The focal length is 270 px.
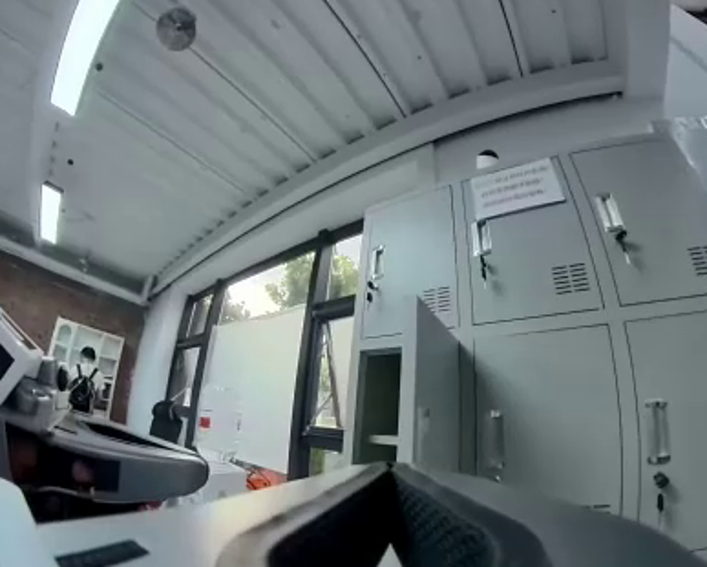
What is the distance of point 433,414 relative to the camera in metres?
0.342

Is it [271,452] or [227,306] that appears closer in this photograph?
[271,452]

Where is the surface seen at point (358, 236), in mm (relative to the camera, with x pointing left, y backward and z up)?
(-37, -2077, 349)

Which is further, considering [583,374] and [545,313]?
[545,313]

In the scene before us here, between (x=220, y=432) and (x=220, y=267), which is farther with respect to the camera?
(x=220, y=267)

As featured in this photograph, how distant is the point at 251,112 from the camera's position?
5.301ft

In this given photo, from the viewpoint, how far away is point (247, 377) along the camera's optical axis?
219.5 cm

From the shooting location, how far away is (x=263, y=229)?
2279 mm

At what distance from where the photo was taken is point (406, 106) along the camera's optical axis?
1524mm

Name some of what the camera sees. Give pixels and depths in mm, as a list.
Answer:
- locker door [439,390]: 376 mm

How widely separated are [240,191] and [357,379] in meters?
2.098

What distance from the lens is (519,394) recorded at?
410mm

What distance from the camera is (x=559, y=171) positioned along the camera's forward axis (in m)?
0.538

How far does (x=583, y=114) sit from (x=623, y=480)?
1.584 m

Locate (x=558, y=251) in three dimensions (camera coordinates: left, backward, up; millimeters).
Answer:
(-411, -473, 77)

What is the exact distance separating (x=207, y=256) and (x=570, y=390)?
3.193m

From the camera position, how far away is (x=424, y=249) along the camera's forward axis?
684 millimetres

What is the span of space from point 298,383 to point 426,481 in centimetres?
171.1
